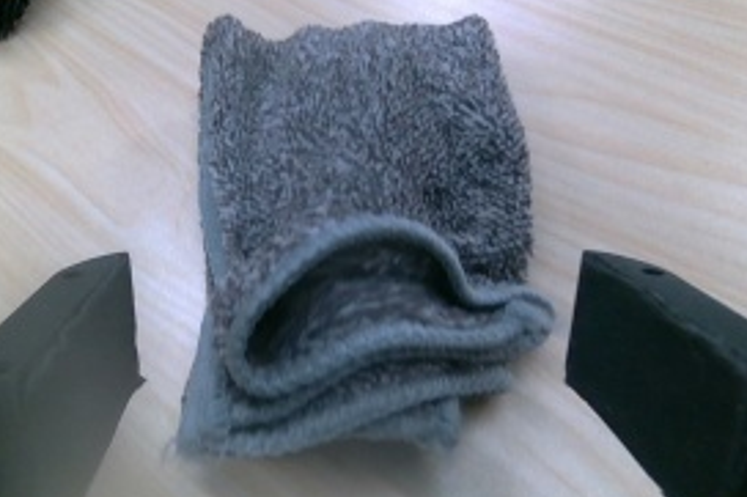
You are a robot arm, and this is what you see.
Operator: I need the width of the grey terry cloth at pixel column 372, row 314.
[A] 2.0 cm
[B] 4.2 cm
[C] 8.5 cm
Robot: [C] 8.5 cm
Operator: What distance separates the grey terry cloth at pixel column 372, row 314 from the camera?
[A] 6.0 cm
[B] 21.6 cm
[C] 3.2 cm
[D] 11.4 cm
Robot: [D] 11.4 cm
